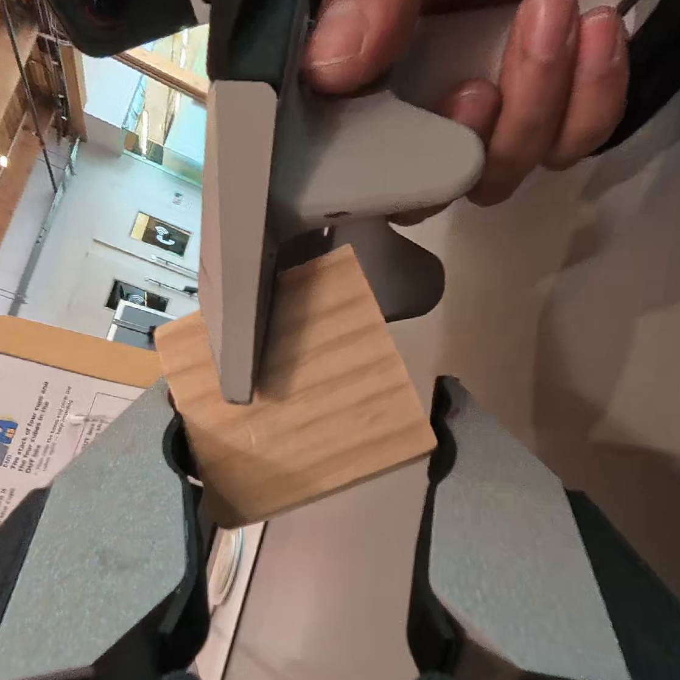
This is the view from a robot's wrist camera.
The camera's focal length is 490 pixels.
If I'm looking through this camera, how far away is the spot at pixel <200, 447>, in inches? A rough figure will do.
Approximately 4 inches
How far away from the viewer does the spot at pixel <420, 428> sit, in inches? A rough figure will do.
Approximately 4 inches
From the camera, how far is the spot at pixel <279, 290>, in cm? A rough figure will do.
Approximately 12 centimetres
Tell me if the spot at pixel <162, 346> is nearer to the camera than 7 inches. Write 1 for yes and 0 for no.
1
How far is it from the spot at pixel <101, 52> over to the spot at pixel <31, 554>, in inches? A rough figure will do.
Approximately 7 inches
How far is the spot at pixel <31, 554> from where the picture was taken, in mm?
Approximately 69 millimetres
